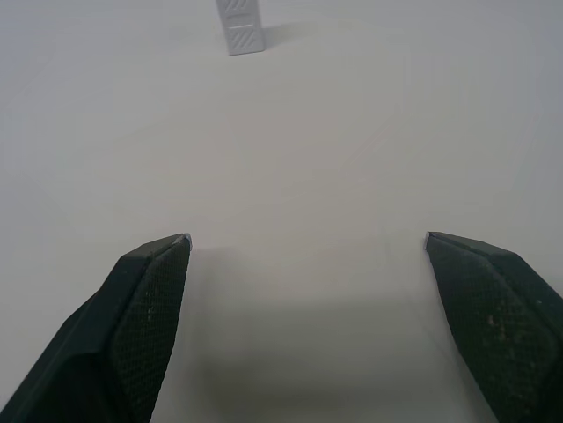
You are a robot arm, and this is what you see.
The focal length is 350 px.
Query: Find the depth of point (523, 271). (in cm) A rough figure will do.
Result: Looks like 7 cm.
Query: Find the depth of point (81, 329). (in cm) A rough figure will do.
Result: Looks like 6 cm.
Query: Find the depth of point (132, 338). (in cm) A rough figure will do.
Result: Looks like 6 cm.
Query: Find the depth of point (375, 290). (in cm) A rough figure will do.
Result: Looks like 10 cm.
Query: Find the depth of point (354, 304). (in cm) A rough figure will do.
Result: Looks like 10 cm.
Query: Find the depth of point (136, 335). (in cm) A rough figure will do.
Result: Looks like 6 cm.
